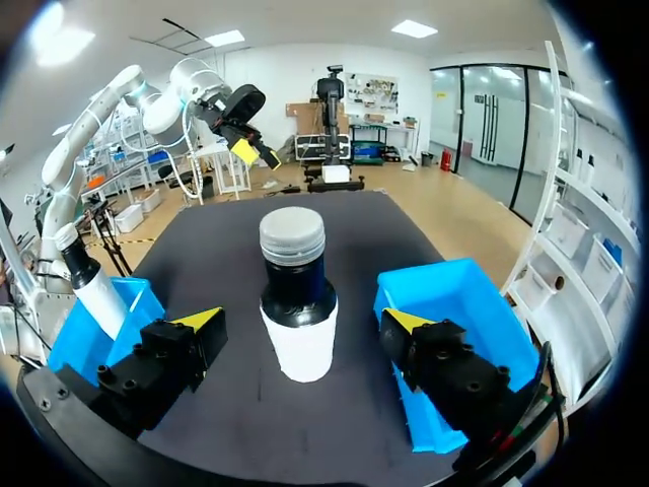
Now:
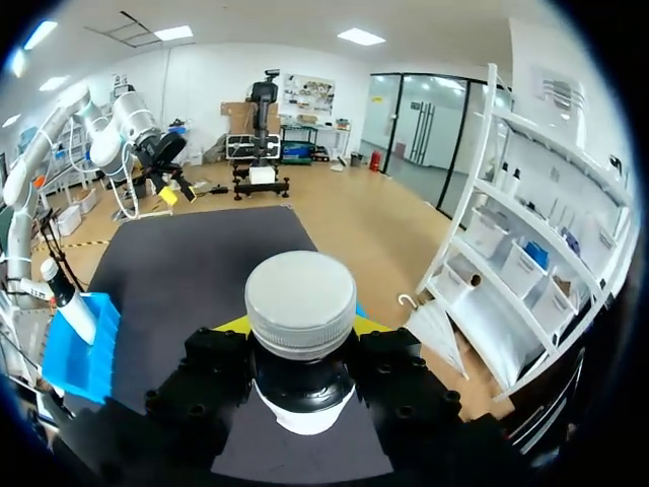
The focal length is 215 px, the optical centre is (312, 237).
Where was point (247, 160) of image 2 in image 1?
[318, 161]
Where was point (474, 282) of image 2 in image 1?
[557, 285]
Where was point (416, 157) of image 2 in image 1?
[486, 155]
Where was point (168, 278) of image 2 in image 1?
[236, 265]
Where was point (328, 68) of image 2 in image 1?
[388, 65]
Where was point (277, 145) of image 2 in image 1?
[347, 145]
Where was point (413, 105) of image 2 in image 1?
[477, 98]
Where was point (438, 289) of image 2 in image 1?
[520, 295]
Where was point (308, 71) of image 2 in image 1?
[369, 69]
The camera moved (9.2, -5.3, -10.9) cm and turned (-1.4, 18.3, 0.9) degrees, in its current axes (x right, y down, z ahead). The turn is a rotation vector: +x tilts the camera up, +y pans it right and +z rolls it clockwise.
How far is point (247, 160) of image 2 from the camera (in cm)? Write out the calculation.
Match in image 1: (318, 161)
Lens distortion: small
With the camera's turn undone = (318, 161) rotated by (1.4, -18.3, -0.9) degrees = (246, 152)
Parallax in y = 152 - 160 = -8 px, too small to triangulate
Estimated depth ≈ 326.9 cm
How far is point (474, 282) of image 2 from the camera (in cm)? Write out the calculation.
Match in image 1: (557, 285)
Lens distortion: too large to triangulate
Estimated depth ≈ 103.8 cm
